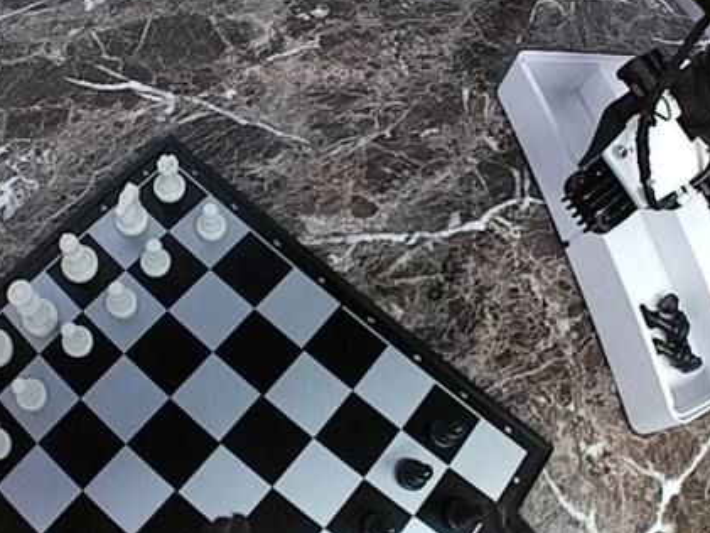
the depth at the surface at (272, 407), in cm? approximately 27.5cm
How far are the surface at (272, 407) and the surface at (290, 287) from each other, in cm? approximately 6.4cm
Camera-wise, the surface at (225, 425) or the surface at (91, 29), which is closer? the surface at (225, 425)
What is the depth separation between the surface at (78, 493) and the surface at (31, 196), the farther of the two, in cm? approximately 6.8cm
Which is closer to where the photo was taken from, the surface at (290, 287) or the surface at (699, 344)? the surface at (290, 287)
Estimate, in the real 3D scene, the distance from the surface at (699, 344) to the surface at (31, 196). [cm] approximately 44.9cm
